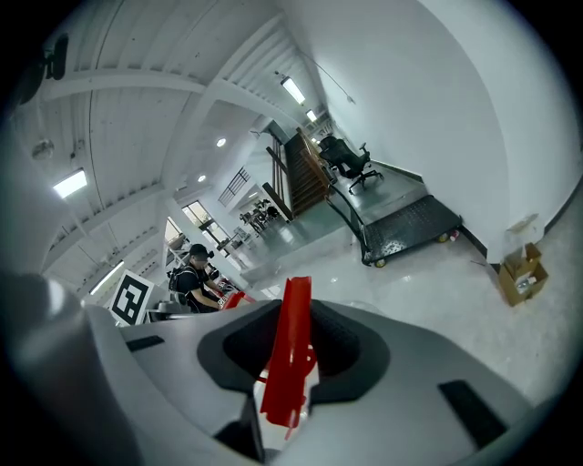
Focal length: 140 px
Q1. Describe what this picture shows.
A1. A tilted fisheye view from a gripper holding a red object shows a bright white indoor space with a person in a dark cap, a staircase, an office chair, a flat cart and an open box.

Q2. From the camera's viewpoint, is the surface at (287, 136) closer in than the cart at (405, 223)?
A2. no

Q3. Quick one: the surface at (179, 245) or the surface at (242, 125), which is farther out from the camera?
A3. surface at (242, 125)

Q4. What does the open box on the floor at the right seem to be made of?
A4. It seems to be made of brown cardboard.

Q5. Find the depth of the surface at (366, 271). Answer in meters. Digits only.
A5. 1.3

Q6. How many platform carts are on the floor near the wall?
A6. Just one.

